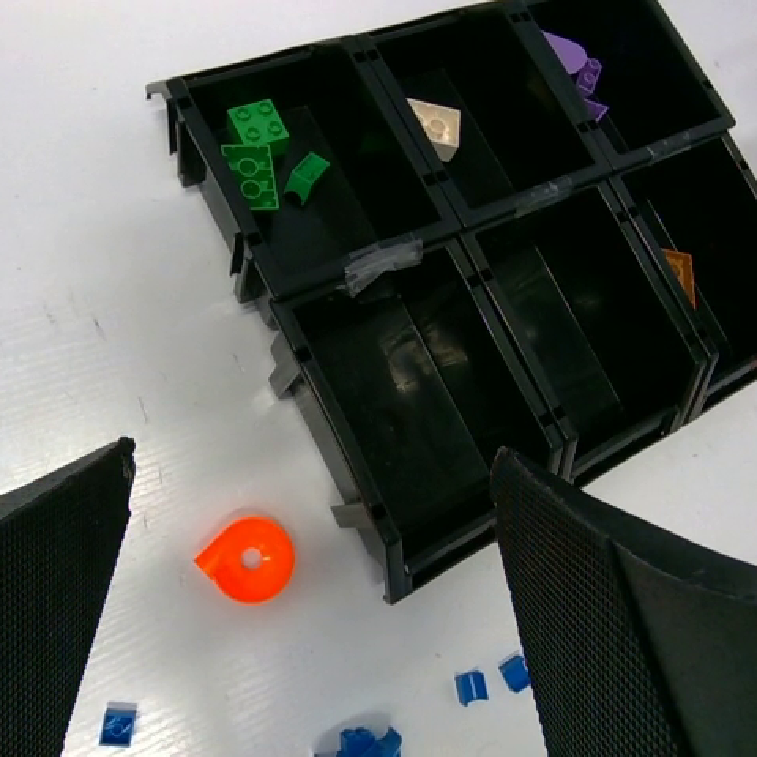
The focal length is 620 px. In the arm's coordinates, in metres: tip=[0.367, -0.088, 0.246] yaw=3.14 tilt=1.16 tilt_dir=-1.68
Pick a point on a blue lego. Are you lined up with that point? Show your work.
Blue lego: pixel (470, 685)
Where the gripper would land if lowered vertically: (236, 513)
Gap right in the picture ≈ 0.147 m
Gap up in the picture ≈ -0.100 m
Picture right, in the arm's axes = (cos(yaw), sin(yaw)) = (cos(3.14), sin(3.14)) = (-1.000, 0.002)
Picture up, in the arm's axes = (-sin(yaw), cos(yaw)) = (-0.002, -1.000)
Move = gap right × picture right + gap up × picture up = 0.147 × (-1.000, 0.002) + (-0.100) × (-0.002, -1.000) = (-0.147, 0.100) m
Goal = tip + move = (0.367, -0.088) + (-0.147, 0.100) = (0.220, 0.012) m
Length of the move = √((-0.147)² + 0.100²) = 0.178 m
Lined up (within 0.02 m)? 0.178 ≥ 0.02, so no
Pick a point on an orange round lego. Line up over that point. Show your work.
Orange round lego: pixel (249, 560)
Where the gripper would land if lowered vertically: (236, 513)
Gap right in the picture ≈ 0.008 m
Gap up in the picture ≈ -0.027 m
Picture right, in the arm's axes = (cos(yaw), sin(yaw)) = (cos(3.14), sin(3.14)) = (-1.000, 0.002)
Picture up, in the arm's axes = (-sin(yaw), cos(yaw)) = (-0.002, -1.000)
Move = gap right × picture right + gap up × picture up = 0.008 × (-1.000, 0.002) + (-0.027) × (-0.002, -1.000) = (-0.008, 0.027) m
Goal = tip + move = (0.367, -0.088) + (-0.008, 0.027) = (0.359, -0.061) m
Length of the move = √((-0.008)² + 0.027²) = 0.028 m
Lined up before moving (within 0.02 m)? 0.028 ≥ 0.02, so no
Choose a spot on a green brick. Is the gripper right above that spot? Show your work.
Green brick: pixel (253, 125)
Where the gripper would land if lowered vertically: (236, 513)
Gap right in the picture ≈ -0.005 m, ignoring height (the point only appears right of the landing spot because of the viewpoint)
Gap up in the picture ≈ 0.251 m
Picture right, in the arm's axes = (cos(yaw), sin(yaw)) = (cos(3.14), sin(3.14)) = (-1.000, 0.002)
Picture up, in the arm's axes = (-sin(yaw), cos(yaw)) = (-0.002, -1.000)
Move = gap right × picture right + gap up × picture up = -0.005 × (-1.000, 0.002) + 0.251 × (-0.002, -1.000) = (0.004, -0.251) m
Goal = tip + move = (0.367, -0.088) + (0.004, -0.251) = (0.371, -0.339) m
Length of the move = √(0.004² + (-0.251)²) = 0.251 m
Lined up (within 0.02 m)? 0.251 ≥ 0.02, so no
